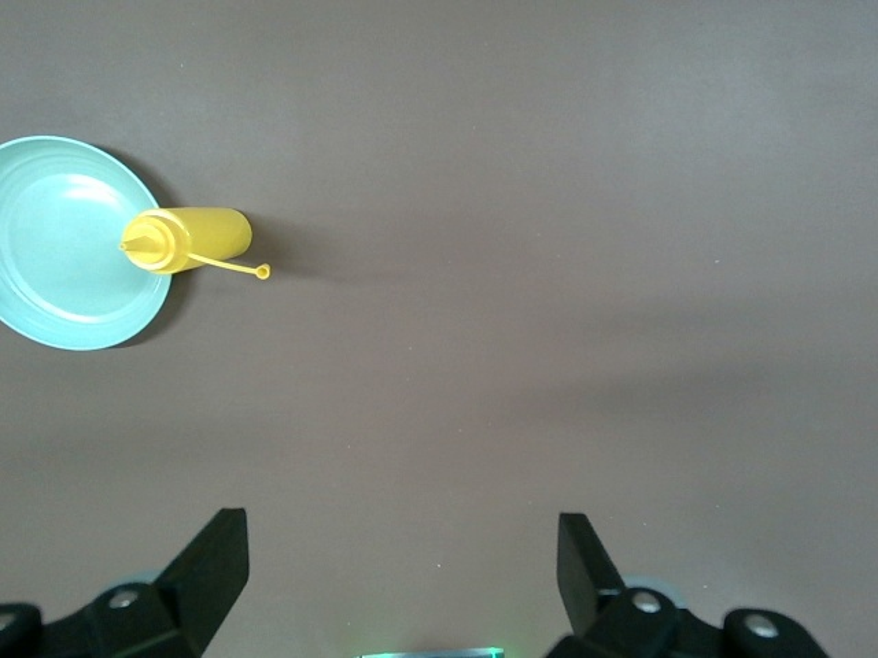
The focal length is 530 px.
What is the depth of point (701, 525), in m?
0.607
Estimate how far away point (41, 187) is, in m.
0.497
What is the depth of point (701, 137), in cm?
50.5
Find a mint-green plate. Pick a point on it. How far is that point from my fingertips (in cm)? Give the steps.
Where the fingertips would meet: at (407, 524), depth ≈ 16.4 cm
Mint-green plate: at (72, 291), depth ≈ 52.2 cm
Forward = object depth − fingertip depth = 52.2 − 16.4 = 35.8 cm
Right of the fingertips ≈ -35.7 cm
Down from the fingertips ≈ -10.0 cm
Straight-line distance = √(forward² + right² + down²) = √(35.8² + (-35.7)² + (-10.0)²) = 51.5 cm
